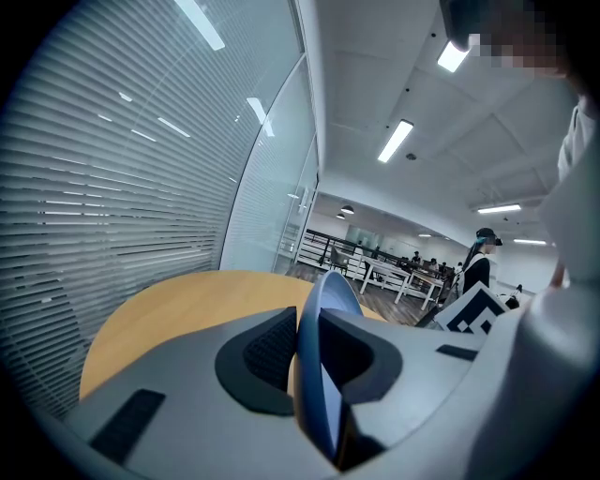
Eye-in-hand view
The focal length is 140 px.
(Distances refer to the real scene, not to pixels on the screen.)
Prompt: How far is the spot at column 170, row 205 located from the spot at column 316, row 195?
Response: 383.8 cm

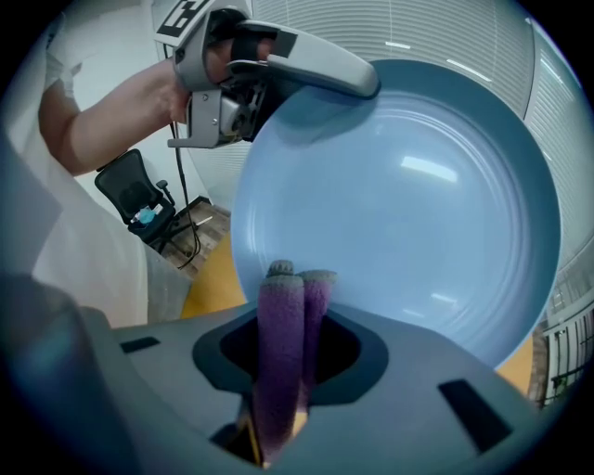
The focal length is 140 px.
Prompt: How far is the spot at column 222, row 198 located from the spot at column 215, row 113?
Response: 150.3 cm

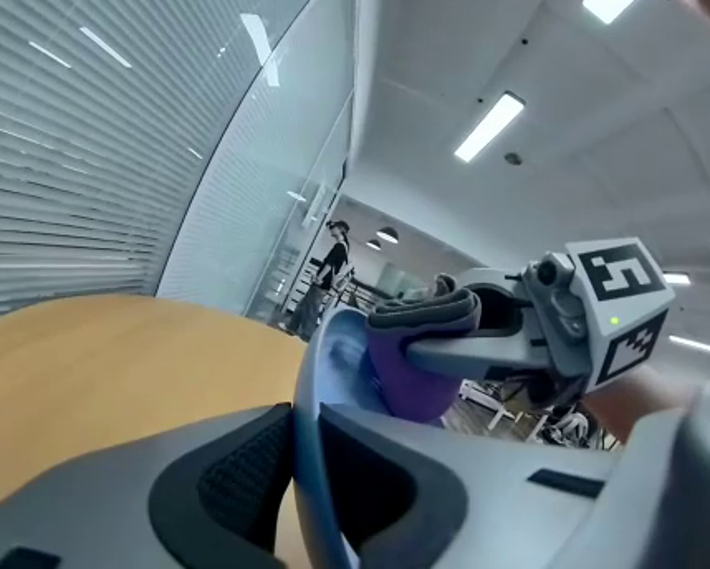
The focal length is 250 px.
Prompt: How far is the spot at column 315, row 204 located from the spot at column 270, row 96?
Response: 169.6 cm

